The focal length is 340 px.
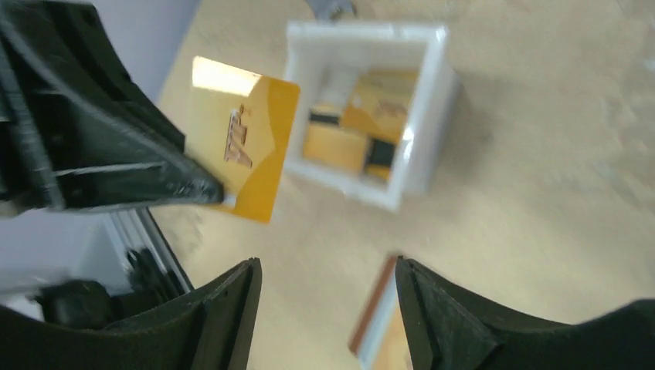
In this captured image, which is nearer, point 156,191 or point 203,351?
point 203,351

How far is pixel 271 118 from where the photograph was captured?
16.7 centimetres

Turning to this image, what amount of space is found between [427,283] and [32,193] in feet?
0.634

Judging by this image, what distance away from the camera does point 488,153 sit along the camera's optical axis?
0.850 feet

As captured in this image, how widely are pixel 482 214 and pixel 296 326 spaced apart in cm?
22.2

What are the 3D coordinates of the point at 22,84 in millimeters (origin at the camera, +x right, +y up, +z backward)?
(-137, 46, -146)

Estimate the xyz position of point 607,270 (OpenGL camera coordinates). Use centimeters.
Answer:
(17.7, -5.2, -21.4)

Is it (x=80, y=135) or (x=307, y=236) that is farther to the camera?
(x=307, y=236)

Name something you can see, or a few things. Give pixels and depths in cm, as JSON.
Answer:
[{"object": "white tray", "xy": [432, 93], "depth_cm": 21.0}, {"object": "orange-yellow card", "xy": [244, 159], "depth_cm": 17.7}]

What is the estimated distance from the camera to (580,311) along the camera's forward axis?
0.220 meters

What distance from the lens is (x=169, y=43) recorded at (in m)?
0.533

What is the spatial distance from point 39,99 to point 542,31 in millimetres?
312

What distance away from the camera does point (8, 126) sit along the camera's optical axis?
151 millimetres

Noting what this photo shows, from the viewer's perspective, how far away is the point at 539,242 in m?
0.236

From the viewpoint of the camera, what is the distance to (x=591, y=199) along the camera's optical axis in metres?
0.221

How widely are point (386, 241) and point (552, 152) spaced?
0.147 meters

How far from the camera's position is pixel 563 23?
23.6cm

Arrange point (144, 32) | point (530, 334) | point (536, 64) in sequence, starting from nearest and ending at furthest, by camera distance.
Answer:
point (530, 334)
point (536, 64)
point (144, 32)
